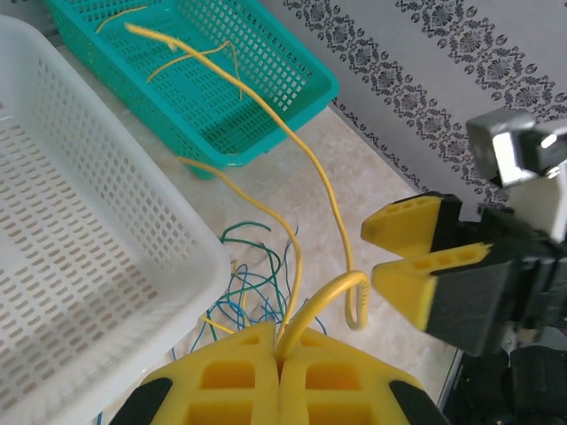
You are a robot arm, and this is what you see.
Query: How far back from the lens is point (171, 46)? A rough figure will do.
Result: 53 cm.
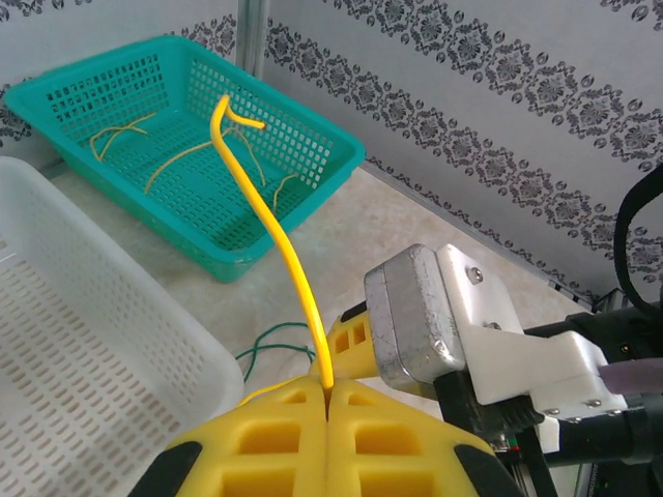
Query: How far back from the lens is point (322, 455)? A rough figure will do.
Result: 6 cm.
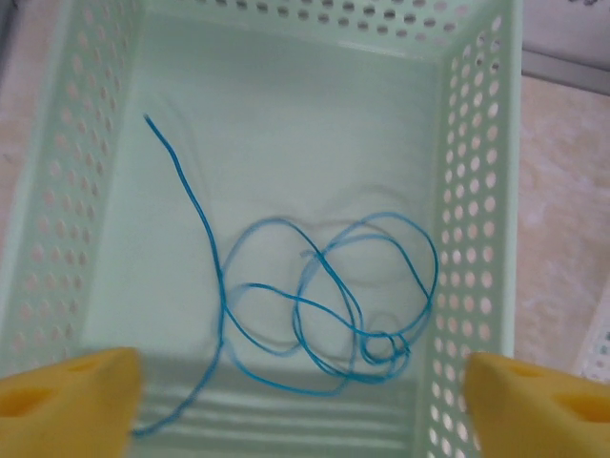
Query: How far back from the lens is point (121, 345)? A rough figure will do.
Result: 25 cm.
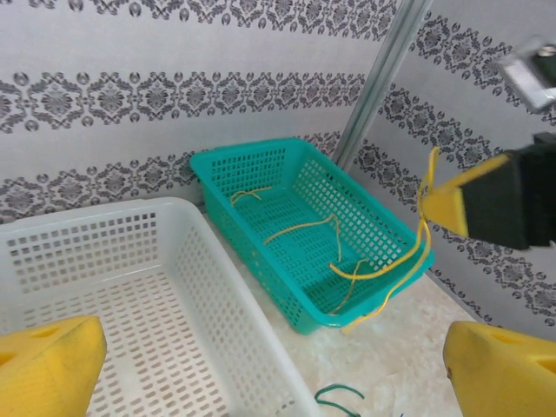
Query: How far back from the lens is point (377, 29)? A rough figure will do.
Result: 62 cm.
